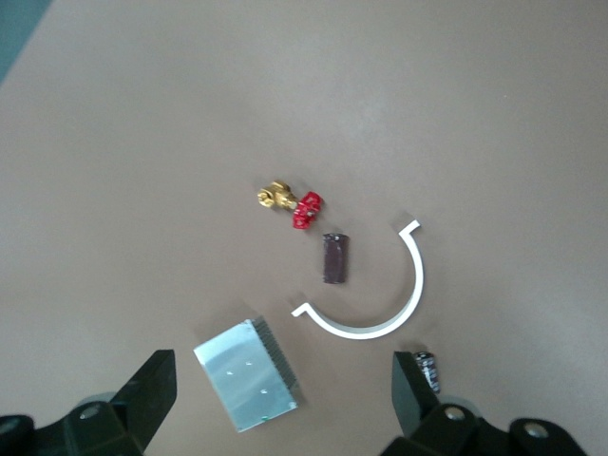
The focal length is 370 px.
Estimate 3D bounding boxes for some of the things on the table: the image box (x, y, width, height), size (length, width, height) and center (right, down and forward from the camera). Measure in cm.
1. brass valve with red knob: [257, 180, 66, 50], [7.7, 4.6, 4.6], [-1.8, -3.4, 47.4] cm
2. dark cylindrical capacitor: [323, 233, 26, 51], [6.3, 2.8, 2.5], [4.2, 3.8, 47.2] cm
3. silver metal heat sink: [194, 317, 103, 115], [13.0, 10.3, 3.8], [-7.2, 19.7, 50.6] cm

